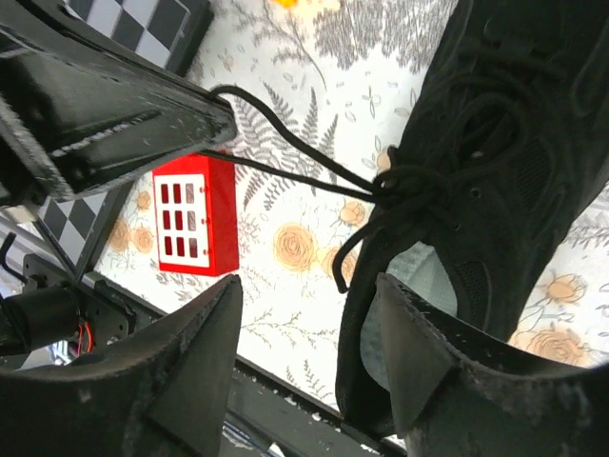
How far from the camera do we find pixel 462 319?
181 millimetres

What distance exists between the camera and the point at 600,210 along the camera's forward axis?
0.734 ft

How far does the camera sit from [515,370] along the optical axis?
0.064 metres

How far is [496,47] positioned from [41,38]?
0.181 m

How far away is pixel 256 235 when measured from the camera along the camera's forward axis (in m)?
0.342

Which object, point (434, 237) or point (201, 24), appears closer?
point (434, 237)

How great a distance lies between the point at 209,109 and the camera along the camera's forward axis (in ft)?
0.619

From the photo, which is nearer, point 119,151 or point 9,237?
point 119,151

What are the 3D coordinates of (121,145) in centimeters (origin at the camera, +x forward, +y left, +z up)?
(19.0, 8.4, 3.8)

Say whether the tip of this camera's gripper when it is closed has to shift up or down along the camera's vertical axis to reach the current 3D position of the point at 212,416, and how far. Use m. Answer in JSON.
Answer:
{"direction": "down", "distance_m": 0.031}

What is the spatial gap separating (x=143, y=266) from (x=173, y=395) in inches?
14.27

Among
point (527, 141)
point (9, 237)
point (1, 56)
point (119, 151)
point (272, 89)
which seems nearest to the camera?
point (1, 56)

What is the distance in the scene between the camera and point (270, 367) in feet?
1.154

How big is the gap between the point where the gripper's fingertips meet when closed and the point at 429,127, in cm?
9.3

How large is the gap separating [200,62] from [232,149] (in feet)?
0.264

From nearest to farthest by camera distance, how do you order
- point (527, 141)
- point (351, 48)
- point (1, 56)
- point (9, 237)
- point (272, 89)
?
point (1, 56)
point (527, 141)
point (351, 48)
point (272, 89)
point (9, 237)

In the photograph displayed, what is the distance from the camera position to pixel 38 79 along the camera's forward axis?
16.4 cm

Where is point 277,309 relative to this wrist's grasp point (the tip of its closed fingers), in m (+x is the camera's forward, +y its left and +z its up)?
(0.192, 0.024, -0.047)

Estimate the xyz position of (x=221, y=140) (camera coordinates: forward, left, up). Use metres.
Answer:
(0.199, 0.040, 0.042)

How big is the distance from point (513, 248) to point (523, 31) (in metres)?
0.091

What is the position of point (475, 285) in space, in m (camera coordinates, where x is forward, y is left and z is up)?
(0.174, -0.073, -0.024)

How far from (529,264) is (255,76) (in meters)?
0.241

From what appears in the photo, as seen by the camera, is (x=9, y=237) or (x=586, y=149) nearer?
(x=586, y=149)

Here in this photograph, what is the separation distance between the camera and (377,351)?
0.214 meters

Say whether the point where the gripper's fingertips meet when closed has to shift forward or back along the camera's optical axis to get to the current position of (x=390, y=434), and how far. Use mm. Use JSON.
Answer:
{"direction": "forward", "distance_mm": 34}

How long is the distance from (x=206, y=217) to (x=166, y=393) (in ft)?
0.834

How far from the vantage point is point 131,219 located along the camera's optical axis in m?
0.416
